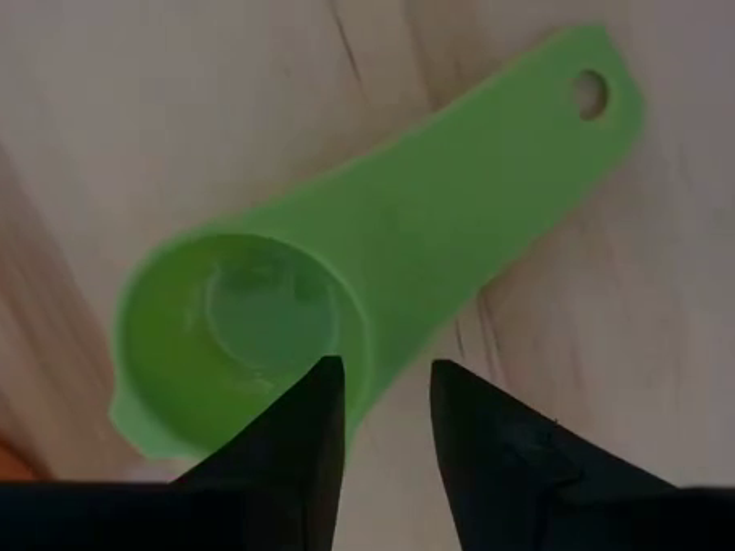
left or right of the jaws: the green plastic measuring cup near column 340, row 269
Looks like left.
